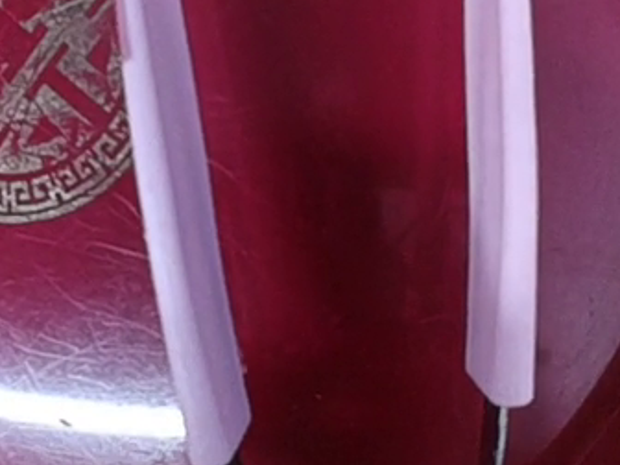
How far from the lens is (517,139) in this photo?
7.0 cm

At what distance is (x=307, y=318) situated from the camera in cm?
11.4

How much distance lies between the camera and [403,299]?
0.372ft

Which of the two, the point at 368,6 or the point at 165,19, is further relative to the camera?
the point at 368,6

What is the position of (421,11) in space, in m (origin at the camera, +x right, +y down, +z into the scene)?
(0.020, -0.040, 0.108)

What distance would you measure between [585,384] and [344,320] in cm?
5.0

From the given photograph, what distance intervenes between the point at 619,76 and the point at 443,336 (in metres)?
0.06

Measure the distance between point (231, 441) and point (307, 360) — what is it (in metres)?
0.04

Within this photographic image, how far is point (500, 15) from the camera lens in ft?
0.23

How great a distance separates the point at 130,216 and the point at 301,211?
32 millimetres

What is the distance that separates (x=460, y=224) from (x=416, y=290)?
0.57 inches

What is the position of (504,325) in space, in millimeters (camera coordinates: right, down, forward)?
(24, 12, 73)

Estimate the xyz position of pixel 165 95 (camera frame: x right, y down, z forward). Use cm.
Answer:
(-1.9, -1.7, 7.8)

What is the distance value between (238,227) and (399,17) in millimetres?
48

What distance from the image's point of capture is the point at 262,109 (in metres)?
0.11

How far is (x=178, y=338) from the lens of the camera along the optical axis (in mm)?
76

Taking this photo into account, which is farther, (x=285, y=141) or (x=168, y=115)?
(x=285, y=141)

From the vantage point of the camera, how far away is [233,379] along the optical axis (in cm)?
8.8

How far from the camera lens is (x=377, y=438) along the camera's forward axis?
0.383ft

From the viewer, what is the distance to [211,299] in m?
0.09
